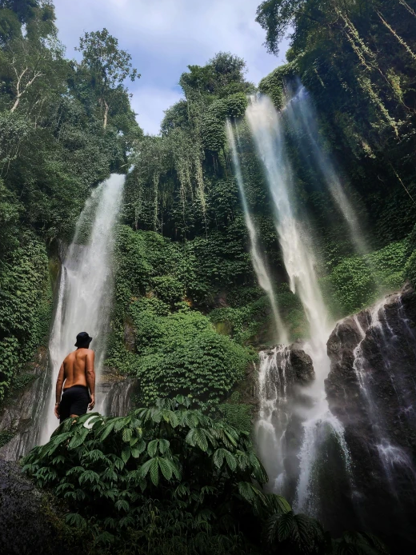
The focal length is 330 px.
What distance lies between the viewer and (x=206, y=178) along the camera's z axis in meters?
18.7

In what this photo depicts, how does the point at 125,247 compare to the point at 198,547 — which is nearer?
the point at 198,547

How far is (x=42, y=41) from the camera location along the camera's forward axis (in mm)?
21168

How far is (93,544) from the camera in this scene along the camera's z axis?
2.42m

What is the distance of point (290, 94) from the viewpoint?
20.0 m

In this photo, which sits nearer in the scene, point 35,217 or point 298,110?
point 35,217

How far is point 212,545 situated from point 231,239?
14431 millimetres

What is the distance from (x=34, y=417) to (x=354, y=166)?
15286 mm

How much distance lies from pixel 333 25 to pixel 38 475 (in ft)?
61.7

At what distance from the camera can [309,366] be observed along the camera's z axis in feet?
31.0

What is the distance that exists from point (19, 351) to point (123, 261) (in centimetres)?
579

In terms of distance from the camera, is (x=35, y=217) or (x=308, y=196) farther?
(x=308, y=196)

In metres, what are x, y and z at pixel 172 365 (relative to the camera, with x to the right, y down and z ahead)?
(-1.11, 2.73, 10.33)

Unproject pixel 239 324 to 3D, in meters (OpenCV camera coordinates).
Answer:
(1.27, 1.87, 13.27)

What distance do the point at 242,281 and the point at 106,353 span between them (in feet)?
22.7

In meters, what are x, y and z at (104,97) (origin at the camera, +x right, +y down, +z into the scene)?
(-8.63, -15.06, 27.29)

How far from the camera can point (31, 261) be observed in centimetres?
1132

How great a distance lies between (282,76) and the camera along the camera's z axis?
2083cm

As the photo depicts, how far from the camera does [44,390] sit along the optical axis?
9.68 metres

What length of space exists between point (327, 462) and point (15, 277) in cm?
1011

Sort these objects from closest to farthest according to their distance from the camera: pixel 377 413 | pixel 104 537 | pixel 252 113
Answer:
pixel 104 537 → pixel 377 413 → pixel 252 113

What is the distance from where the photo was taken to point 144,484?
298cm

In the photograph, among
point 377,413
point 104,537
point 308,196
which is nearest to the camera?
point 104,537
